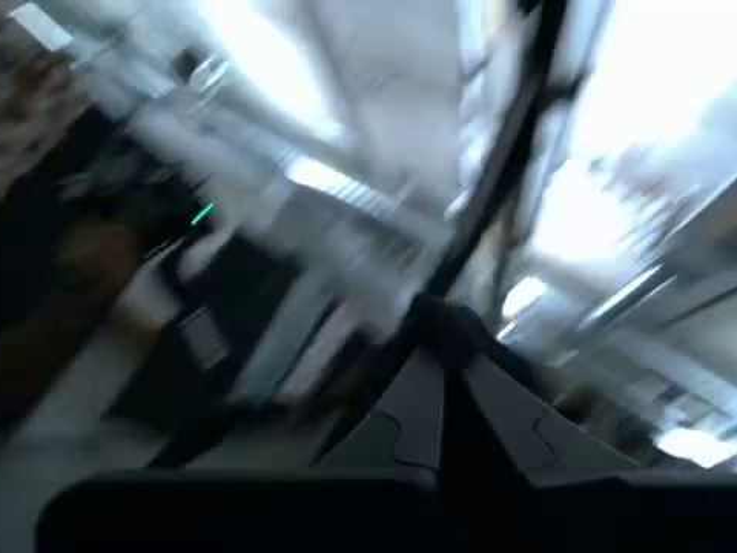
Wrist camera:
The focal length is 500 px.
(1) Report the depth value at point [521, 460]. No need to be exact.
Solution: 6 cm.
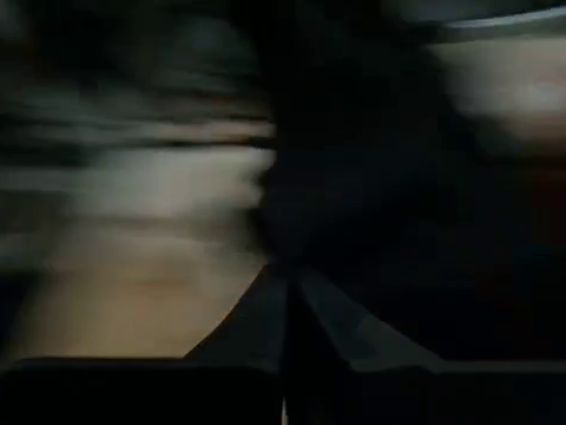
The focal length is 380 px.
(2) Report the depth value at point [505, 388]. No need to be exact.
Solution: 4 cm.
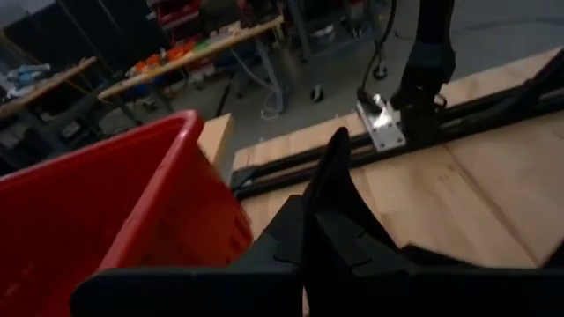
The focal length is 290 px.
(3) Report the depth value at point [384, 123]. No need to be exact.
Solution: 55 cm.
